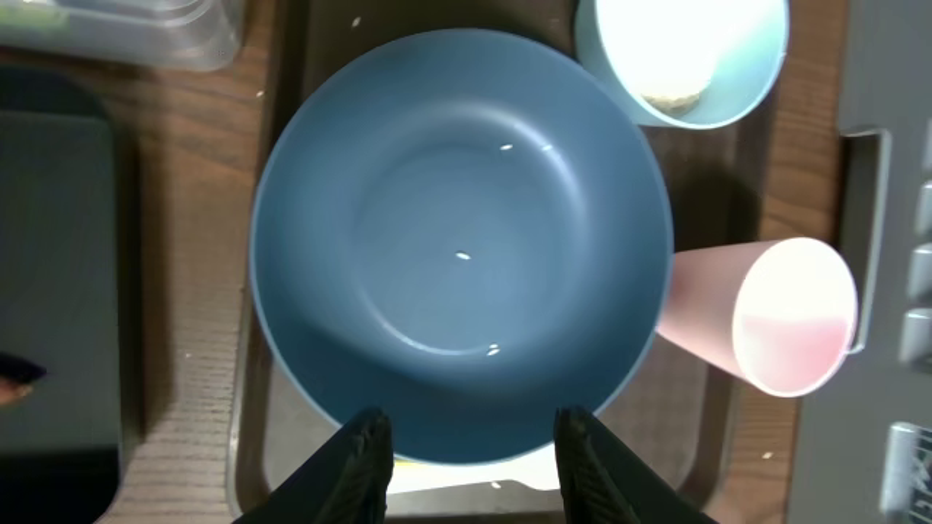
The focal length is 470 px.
[request] How far away along the pointing direction is the light blue bowl at pixel (460, 248) from the gripper fingertips? Measure in cm. Round it.
[reply] 17
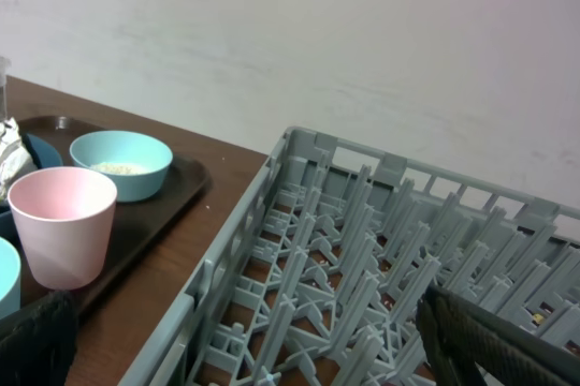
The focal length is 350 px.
[request] How far away along the pointing direction is the dark brown serving tray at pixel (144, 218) from the gripper fingertips? Measure in cm. Round it.
[reply] 28
